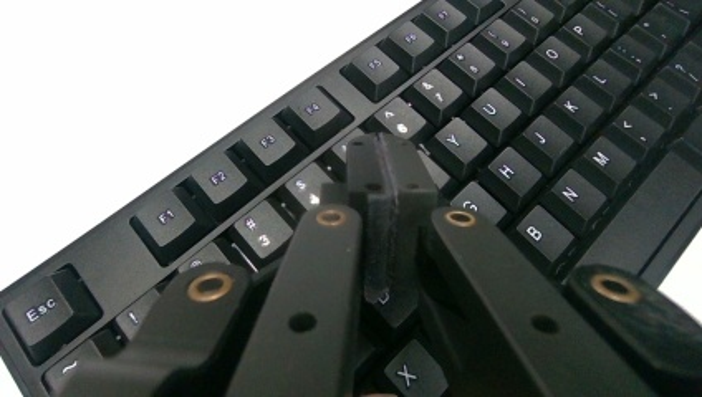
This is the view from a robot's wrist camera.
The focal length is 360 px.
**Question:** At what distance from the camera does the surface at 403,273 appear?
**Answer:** Roughly 8.8 cm

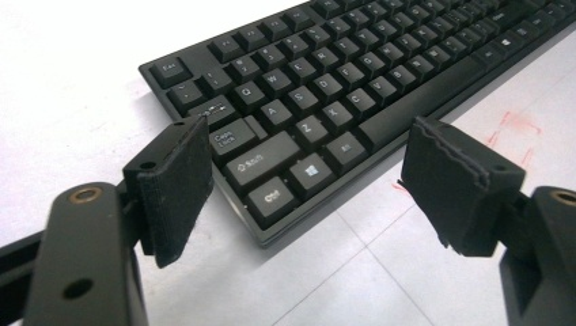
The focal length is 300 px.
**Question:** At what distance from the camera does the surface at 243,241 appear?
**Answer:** Roughly 14.3 cm

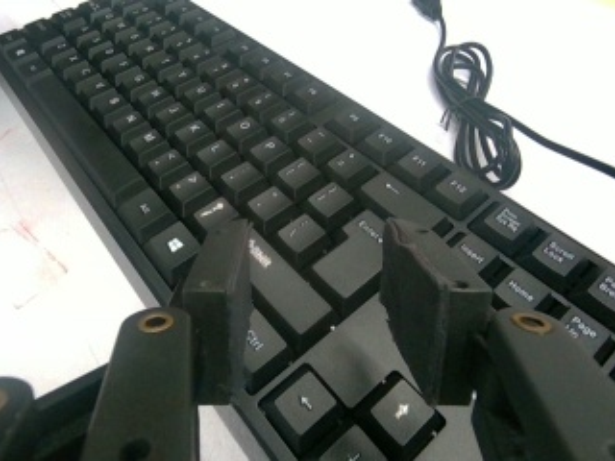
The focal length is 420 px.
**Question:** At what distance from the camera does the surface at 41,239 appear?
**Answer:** Roughly 17.5 cm

